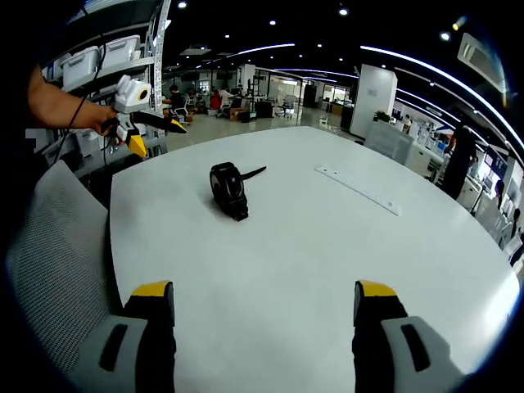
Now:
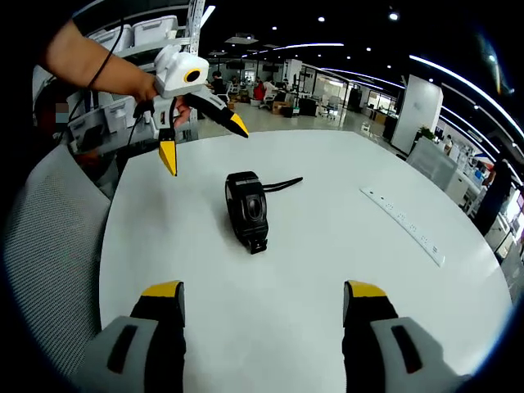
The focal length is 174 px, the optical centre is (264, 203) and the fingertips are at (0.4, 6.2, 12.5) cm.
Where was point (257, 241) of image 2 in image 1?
[241, 210]
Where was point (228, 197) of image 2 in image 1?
[214, 182]
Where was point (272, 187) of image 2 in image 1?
[243, 176]
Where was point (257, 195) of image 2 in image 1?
[236, 176]
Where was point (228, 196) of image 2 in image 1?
[213, 181]
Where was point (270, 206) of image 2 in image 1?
[246, 187]
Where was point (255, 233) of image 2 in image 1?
[239, 204]
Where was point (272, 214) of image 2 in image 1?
[248, 193]
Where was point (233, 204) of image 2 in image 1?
[219, 186]
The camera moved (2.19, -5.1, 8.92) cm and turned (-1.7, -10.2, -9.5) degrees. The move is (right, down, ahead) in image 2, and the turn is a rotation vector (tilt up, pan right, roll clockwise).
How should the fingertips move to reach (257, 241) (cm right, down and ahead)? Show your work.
Same point in image 1: (241, 210)
Lens distortion: small
Without the rotation = (241, 210) rotated by (1.7, 10.2, 9.5) degrees = (272, 204)
Shift in y = 204 - 241 = -37 px
Pixels from centre = 204 - 203 = 1 px
Depth = (focal length · move down - pixels from centre · move ahead) / shift = (174 · (-5.1) - 1 · 8.92) / (-37) = (-887.4 - 8.92) / (-37) = -896.32 / (-37) = 24.2 cm
Right of the camera ≈ -1.0 cm
Down from the camera ≈ 5.5 cm
From the fingertips = (right, down, depth) - fingertips = (-1.0, 5.5, 24.2) - (0.4, 6.2, 12.5) = (-1.4, -0.7, 11.7) cm
Between the fingers? no
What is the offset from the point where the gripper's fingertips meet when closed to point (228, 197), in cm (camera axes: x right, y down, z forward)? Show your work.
Same point in image 1: (214, 182)
Lens distortion: small
Without the rotation = (214, 182) rotated by (1.7, 10.2, 9.5) degrees = (250, 172)
Shift in y = 172 - 197 = -25 px
Pixels from centre = 172 - 203 = -31 px
Depth = (focal length · move down - pixels from centre · move ahead) / shift = (174 · (-5.1) - (-31) · 8.92) / (-25) = (-887.4 - (-276.52)) / (-25) = -610.88 / (-25) = 24.4 cm
Right of the camera = (x - centre x) · depth / focal length = (228 - 264) · 24.4 / 174 = -5.0 cm
Down from the camera = (y - centre y) · depth / focal length = (197 - 203) · 24.4 / 174 = -0.8 cm
From the fingertips = (right, down, depth) - fingertips = (-5.0, -0.8, 24.4) - (0.4, 6.2, 12.5) = (-5.4, -7.0, 11.9) cm
Between the fingers? no
